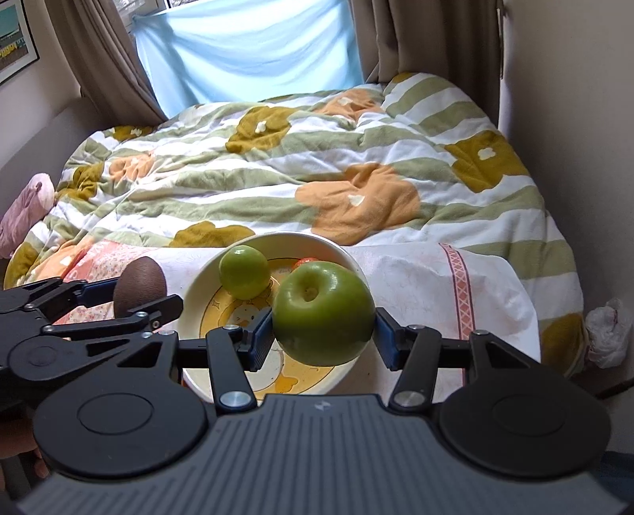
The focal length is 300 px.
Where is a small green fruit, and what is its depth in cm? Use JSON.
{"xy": [244, 271], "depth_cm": 28.8}
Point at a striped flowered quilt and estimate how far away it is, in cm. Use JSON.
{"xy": [277, 178], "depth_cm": 76.8}
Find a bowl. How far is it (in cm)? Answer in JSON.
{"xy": [190, 301], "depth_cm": 29.7}
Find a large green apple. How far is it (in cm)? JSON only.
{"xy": [323, 313], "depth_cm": 11.4}
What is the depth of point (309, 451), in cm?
4.3
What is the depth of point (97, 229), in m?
0.84
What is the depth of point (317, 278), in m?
0.13
